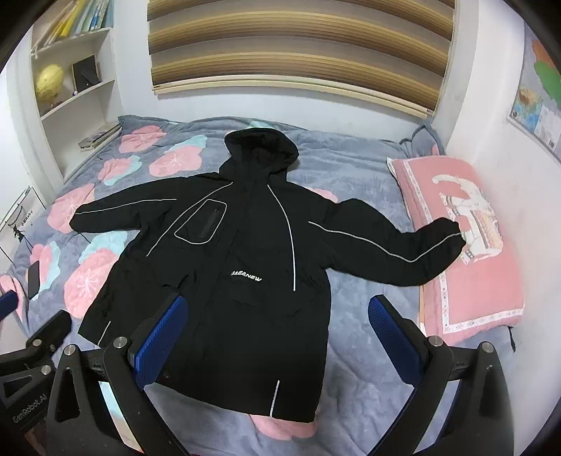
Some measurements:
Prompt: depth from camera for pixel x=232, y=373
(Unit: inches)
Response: approx. 12.9 inches

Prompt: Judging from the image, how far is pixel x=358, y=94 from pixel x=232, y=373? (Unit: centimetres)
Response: approx. 102.9 centimetres

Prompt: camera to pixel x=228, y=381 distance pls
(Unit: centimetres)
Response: approx. 31.7 centimetres

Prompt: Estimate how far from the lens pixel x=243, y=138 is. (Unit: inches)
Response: approx. 29.1 inches

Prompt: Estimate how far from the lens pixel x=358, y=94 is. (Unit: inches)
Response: approx. 29.0 inches

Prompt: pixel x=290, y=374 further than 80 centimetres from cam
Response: no

